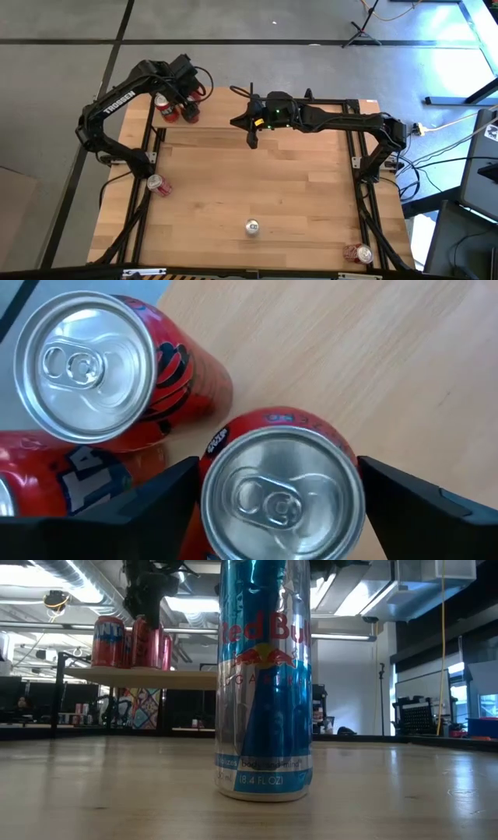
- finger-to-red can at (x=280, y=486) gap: 2.5 cm
